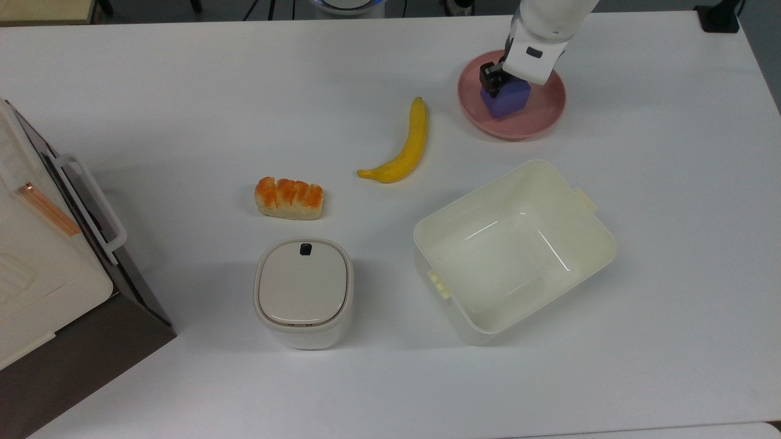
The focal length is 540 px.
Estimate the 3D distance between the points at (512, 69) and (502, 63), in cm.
10.9
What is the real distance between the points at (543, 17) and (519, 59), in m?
0.061
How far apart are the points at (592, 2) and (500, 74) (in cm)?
23.7
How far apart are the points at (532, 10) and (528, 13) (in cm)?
0.7
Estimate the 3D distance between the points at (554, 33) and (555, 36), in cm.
0.8
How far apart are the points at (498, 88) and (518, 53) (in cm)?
16.8
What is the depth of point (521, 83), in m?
0.949
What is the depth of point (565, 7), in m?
0.660
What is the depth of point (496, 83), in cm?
90.3
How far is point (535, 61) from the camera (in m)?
0.739
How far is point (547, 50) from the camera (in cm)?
73.7
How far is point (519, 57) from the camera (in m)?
0.739
